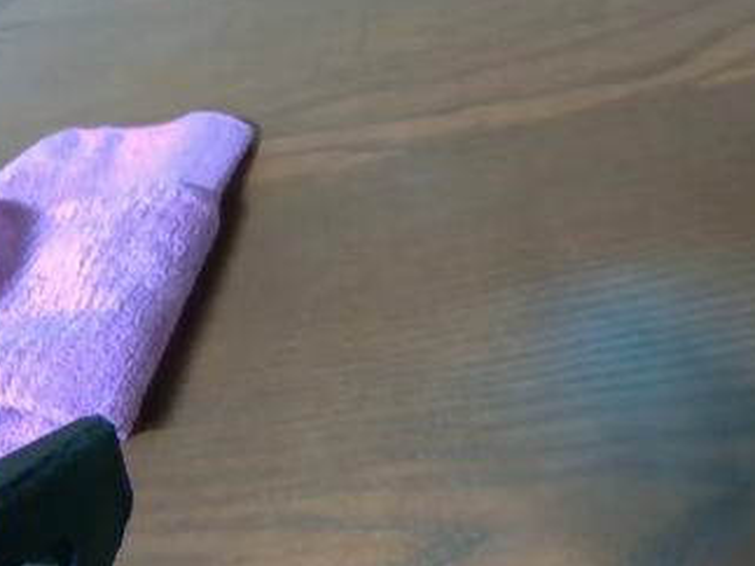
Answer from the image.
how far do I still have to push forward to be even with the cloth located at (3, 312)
0.202m forward.
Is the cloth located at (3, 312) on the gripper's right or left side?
For the cloth located at (3, 312), it's left.
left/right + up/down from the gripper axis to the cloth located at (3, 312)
Move 0.207m left and 0.106m down.
